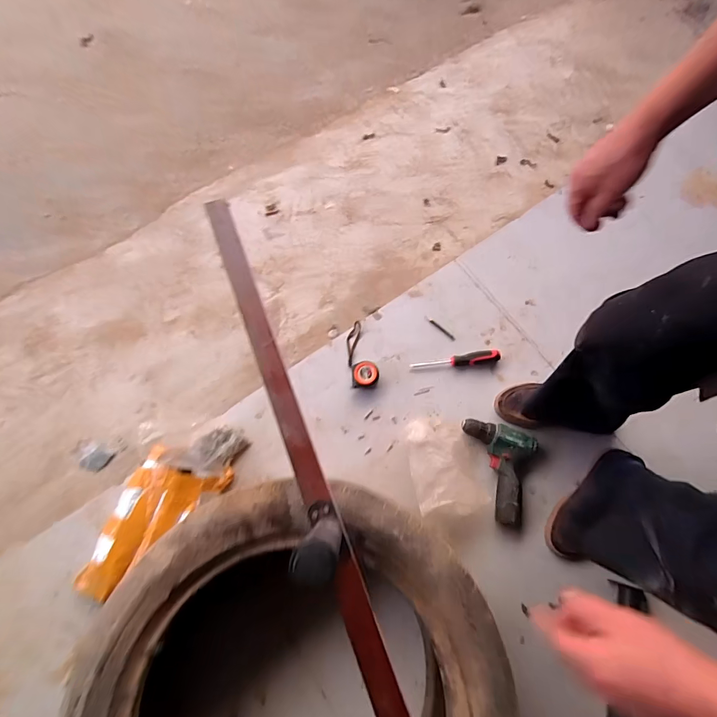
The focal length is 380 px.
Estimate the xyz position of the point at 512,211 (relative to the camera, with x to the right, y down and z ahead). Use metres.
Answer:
(0.466, -0.445, 1.165)

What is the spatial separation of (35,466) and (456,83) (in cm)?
174.8

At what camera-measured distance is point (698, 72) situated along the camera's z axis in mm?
357

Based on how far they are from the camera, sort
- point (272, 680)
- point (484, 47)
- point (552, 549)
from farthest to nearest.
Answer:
point (484, 47) → point (552, 549) → point (272, 680)

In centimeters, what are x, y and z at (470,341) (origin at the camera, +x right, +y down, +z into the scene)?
(26.7, -4.1, 92.0)

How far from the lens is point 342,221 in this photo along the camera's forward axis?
1172mm

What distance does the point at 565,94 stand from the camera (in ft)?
4.328

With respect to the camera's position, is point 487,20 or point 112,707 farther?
point 487,20

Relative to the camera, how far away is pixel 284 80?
4.609 ft

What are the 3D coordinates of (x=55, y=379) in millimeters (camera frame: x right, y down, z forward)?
(-790, 56, 1004)

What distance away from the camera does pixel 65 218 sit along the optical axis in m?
1.256

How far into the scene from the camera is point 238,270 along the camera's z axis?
0.653 meters

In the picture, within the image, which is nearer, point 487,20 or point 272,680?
point 272,680

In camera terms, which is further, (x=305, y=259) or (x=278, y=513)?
(x=305, y=259)

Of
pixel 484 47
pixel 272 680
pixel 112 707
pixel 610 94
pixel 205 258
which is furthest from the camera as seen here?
pixel 484 47

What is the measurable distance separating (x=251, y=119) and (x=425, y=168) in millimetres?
662

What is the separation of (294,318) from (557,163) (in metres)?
0.975

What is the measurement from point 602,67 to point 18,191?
6.620 feet

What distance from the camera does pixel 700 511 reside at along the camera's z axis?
0.440 metres

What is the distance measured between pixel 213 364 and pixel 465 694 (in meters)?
0.842

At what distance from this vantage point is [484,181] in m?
1.220

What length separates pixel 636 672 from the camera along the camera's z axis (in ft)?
1.027

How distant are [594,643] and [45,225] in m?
1.667
